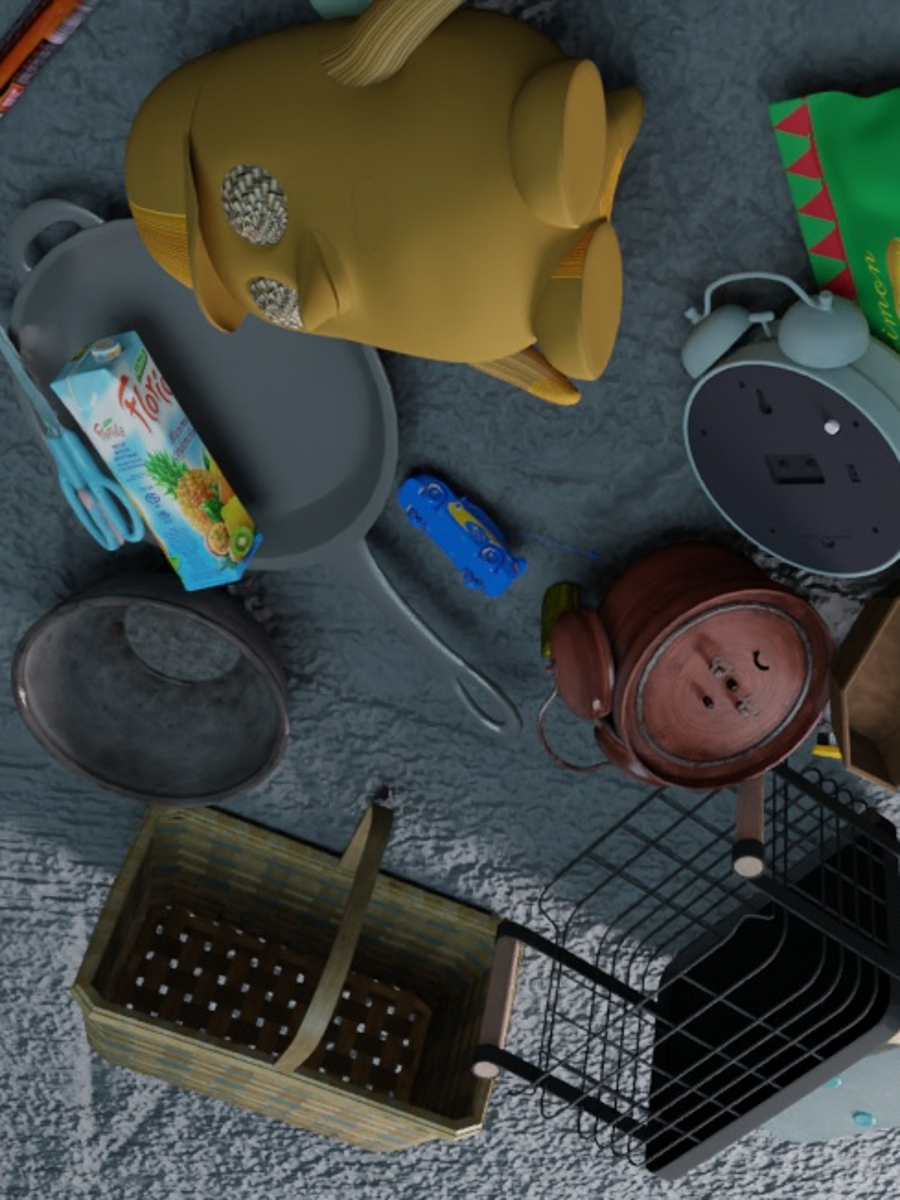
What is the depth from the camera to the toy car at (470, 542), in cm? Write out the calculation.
Edges: (407, 476), (509, 587)
Physical size parallel to the image plane ≈ 7.8 cm
Size in the image = sqrt((509 - 407)^2 + (587 - 476)^2) = 151 px
Focal length ≈ 1690 px
Distance from the camera = focal length * physical size / size in the image = 1690 * 7.8 / 151 = 87.3 cm
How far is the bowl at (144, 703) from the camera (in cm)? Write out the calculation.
Edges: (12, 690), (288, 690)
Physical size parallel to the image plane ≈ 14.9 cm
Size in the image = 288 - 12 = 276 px
Distance from the camera = focal length * physical size / size in the image = 1690 * 14.9 / 276 = 91.2 cm
